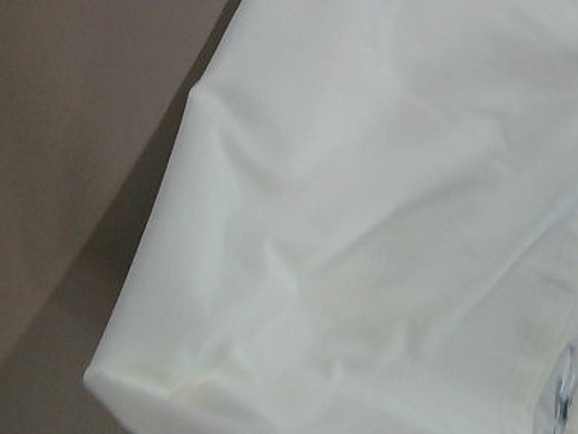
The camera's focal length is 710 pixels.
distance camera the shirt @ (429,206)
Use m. 0.38
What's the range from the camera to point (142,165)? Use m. 0.33
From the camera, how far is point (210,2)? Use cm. 34
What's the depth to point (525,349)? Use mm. 414
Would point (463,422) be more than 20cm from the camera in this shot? yes
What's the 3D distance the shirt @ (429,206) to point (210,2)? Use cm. 16
